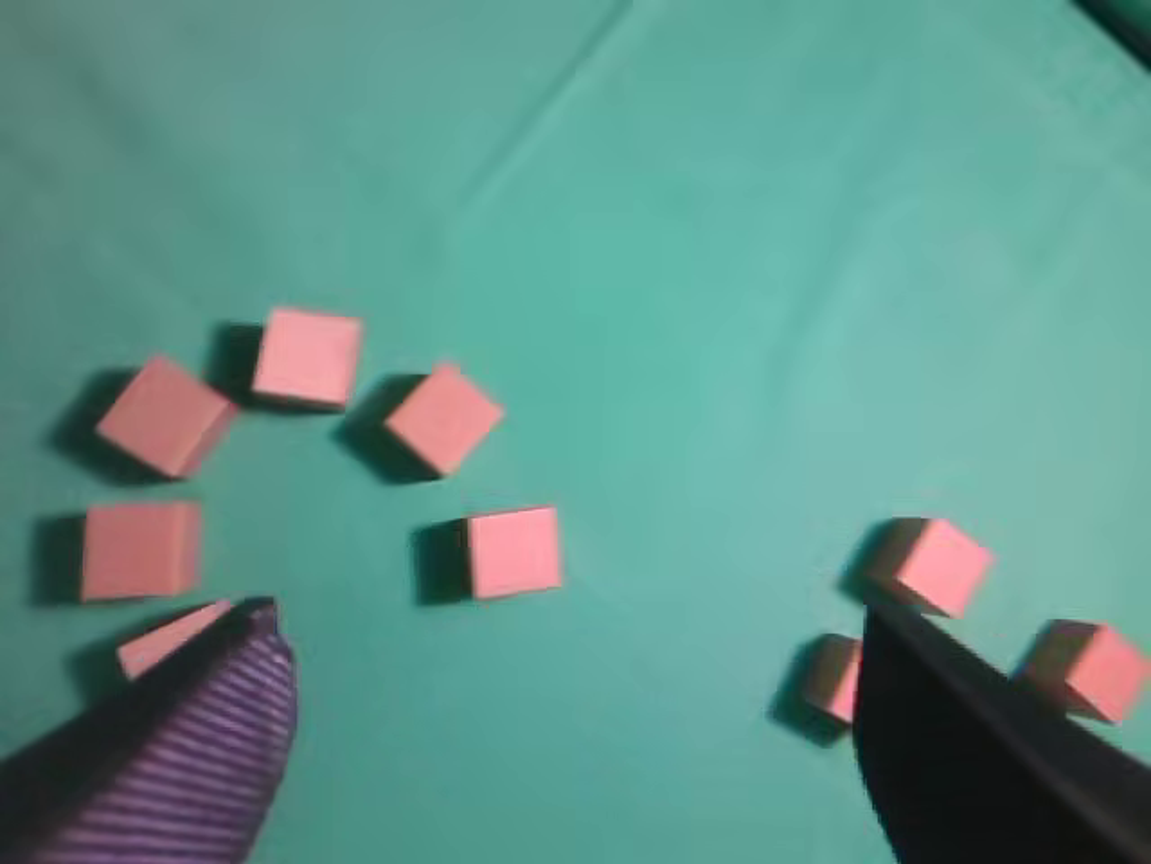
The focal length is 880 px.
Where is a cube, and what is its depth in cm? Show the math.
Position in the image: (169, 418)
Endpoints: (140, 460), (195, 380)
Apparent size = sqrt((195 - 140)**2 + (460 - 380)**2) = 97 px
Actual size ~ 3.2 cm
Depth = focal length * actual size / apparent size = 880 * 3.2 / 97 = 29.0 cm
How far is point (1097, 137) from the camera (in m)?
0.436
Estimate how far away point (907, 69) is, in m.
0.421
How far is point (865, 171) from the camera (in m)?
0.410
